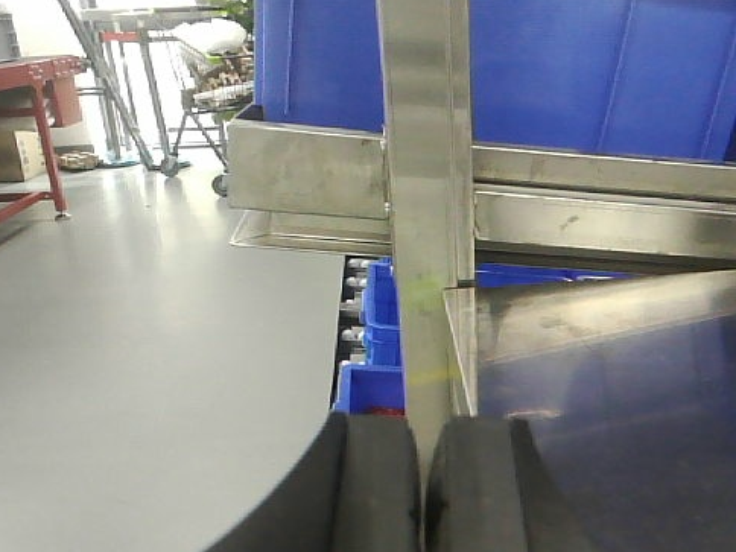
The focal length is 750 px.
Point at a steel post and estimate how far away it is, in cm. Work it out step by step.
Position in the image: (429, 171)
Endpoints: (392, 229), (471, 227)
Size in pixels = √((471 − 392)² + (229 − 227)²) = 79 px
Actual size ≈ 6.0 cm
Distance from the camera = focal length × actual size ÷ size in pixels = 750 × 6.0 ÷ 79 = 57.0 cm
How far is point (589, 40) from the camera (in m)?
0.648
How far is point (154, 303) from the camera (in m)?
2.451
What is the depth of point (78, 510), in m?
1.439
